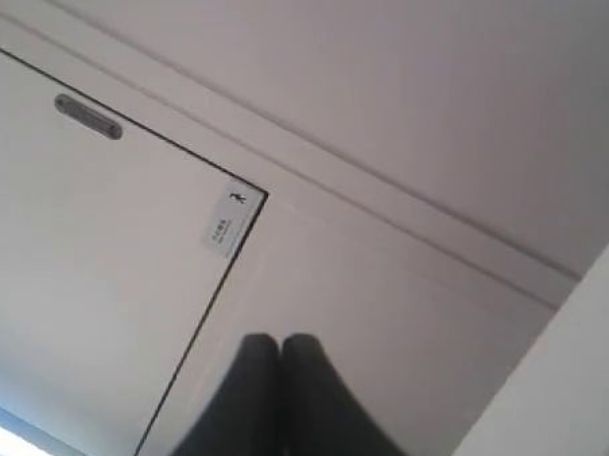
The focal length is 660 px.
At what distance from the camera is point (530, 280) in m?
1.065

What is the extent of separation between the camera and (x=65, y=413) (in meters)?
1.360

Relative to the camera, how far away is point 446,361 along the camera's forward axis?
1134mm

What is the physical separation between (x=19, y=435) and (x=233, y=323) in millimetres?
559

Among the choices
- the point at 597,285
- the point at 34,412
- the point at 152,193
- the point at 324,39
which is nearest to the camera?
the point at 597,285

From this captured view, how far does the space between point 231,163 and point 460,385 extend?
53.5 cm

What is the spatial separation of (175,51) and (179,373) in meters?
0.601

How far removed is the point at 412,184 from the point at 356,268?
17.1 cm

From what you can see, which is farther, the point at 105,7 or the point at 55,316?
the point at 55,316

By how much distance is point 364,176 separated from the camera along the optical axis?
1.056m

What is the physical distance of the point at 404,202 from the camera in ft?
3.469

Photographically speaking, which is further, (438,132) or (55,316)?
(55,316)

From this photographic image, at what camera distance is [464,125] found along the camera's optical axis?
3.275ft

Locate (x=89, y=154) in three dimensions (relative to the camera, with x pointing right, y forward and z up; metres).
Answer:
(-0.371, 1.128, 0.128)

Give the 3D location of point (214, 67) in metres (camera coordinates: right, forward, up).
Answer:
(-0.142, 1.039, 0.254)

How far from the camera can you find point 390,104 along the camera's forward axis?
1009 millimetres

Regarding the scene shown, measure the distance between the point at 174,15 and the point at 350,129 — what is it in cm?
32.9

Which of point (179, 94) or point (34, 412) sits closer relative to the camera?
point (179, 94)

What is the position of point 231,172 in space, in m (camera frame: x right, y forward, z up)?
(-0.123, 1.100, 0.092)

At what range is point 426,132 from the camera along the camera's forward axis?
1.012 m

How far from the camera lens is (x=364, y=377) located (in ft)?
3.859

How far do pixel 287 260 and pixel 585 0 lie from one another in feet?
1.914

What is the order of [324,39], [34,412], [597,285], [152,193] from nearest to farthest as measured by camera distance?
[597,285] < [324,39] < [152,193] < [34,412]
